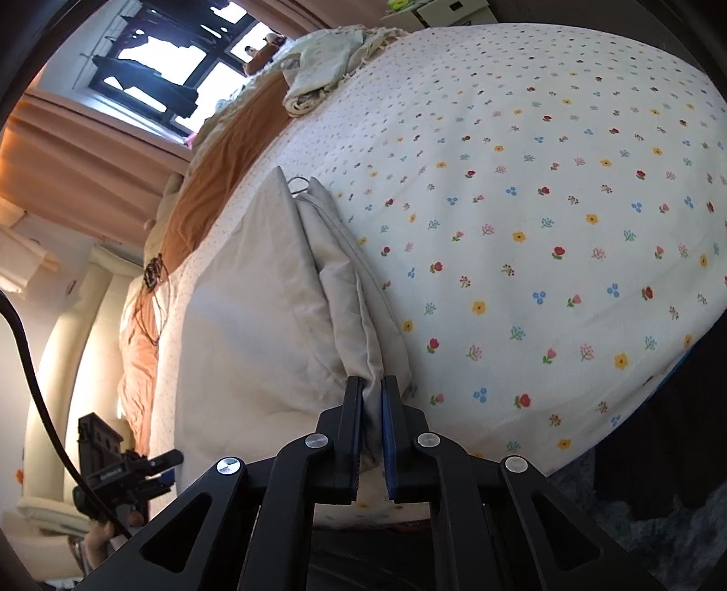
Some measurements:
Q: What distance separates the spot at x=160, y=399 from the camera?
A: 24.1 in.
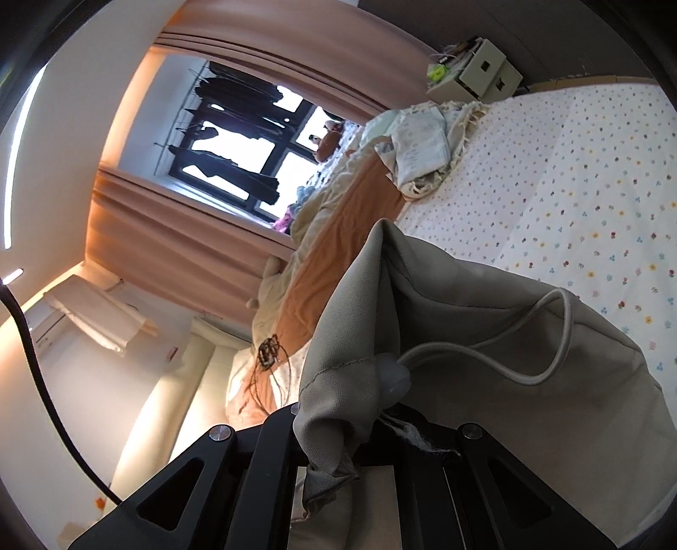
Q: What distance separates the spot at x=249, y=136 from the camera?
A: 80.7 in.
